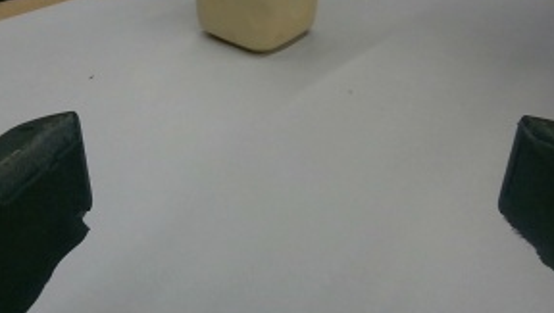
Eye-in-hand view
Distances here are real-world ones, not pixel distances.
1. So how far is pixel x=493, y=300 from pixel x=349, y=77? Tell me briefly.
Around 18 centimetres, point to point.
2. Estimate the true distance between pixel x=520, y=60 and pixel x=364, y=60. Answer in a sentence.
My estimate is 13 centimetres.
3. Quick sanity check: pixel x=168, y=96 more than 10 centimetres out from the camera?
yes
